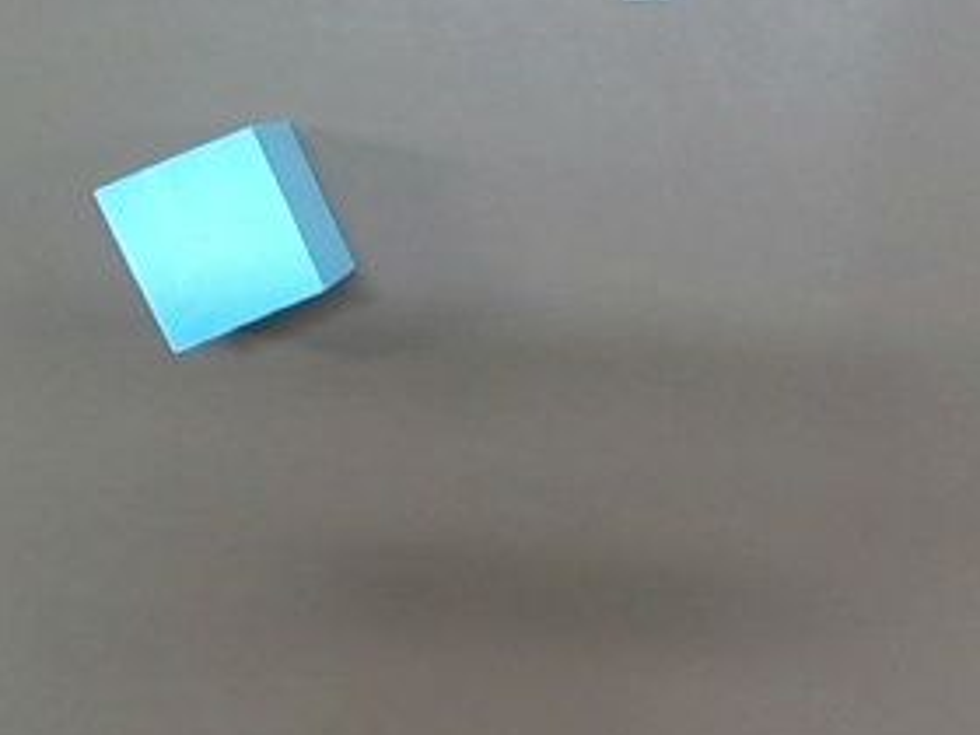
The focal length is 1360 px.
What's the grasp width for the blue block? 7.1 centimetres
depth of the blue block 46.7 centimetres
